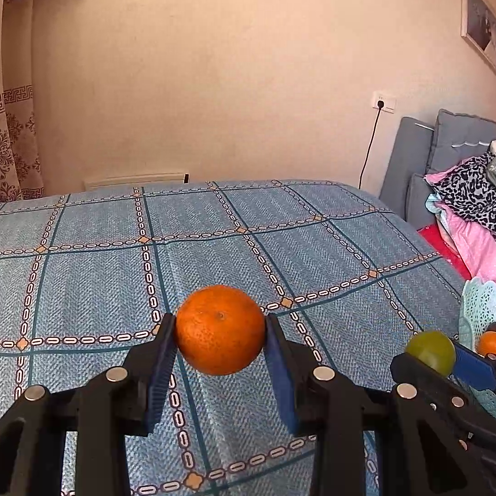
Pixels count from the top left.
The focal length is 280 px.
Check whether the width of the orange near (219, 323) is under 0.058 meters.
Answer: yes
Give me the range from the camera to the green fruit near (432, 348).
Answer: 11.2 centimeters
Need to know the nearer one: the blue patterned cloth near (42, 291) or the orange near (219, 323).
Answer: the orange
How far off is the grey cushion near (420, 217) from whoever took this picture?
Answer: 123.6 centimeters
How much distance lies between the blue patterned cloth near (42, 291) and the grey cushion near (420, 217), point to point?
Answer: 163.5 centimeters
